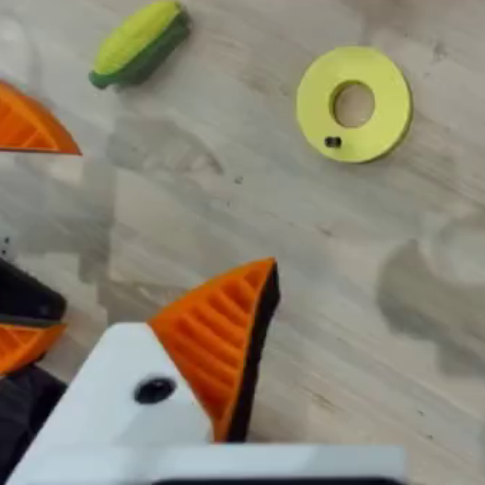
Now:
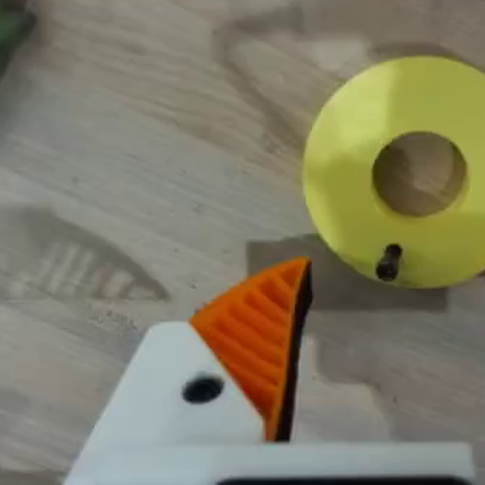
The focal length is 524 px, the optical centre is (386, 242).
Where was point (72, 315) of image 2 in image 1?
[171, 180]
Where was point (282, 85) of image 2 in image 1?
[294, 63]
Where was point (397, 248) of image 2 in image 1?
[338, 138]
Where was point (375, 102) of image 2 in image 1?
[332, 65]
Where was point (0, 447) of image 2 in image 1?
[113, 264]
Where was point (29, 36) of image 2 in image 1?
[186, 38]
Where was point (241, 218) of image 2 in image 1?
[266, 129]
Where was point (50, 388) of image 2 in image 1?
[150, 225]
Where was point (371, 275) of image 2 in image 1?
[325, 153]
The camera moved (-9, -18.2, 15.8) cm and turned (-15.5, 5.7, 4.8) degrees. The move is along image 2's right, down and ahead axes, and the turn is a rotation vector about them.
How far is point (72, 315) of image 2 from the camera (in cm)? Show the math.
Match in image 1: (171, 180)
Lens distortion: small
With the camera's turn undone = (171, 180) rotated by (15.5, -5.7, -4.8) degrees = (78, 44)
Disparity in y = 44 - 315 = -271 px
Pixels from centre = 44 - 242 = -198 px
Depth = (focal length * move down - pixels from centre * move ahead) / disparity = (524 * (-18.2) - (-198) * 15.8) / (-271) = (-9536.8 - (-3128.4)) / (-271) = -6408.4 / (-271) = 23.6 cm
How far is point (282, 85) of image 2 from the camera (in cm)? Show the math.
Match in image 1: (294, 63)
Lens distortion: small
With the camera's turn undone = (294, 63) rotated by (15.5, -5.7, -4.8) degrees = (197, -111)
Disparity in y = -111 - 85 = -196 px
Pixels from centre = -111 - 242 = -353 px
Depth = (focal length * move down - pixels from centre * move ahead) / disparity = (524 * (-18.2) - (-353) * 15.8) / (-196) = (-9536.8 - (-5577.4)) / (-196) = -3959.4 / (-196) = 20.2 cm
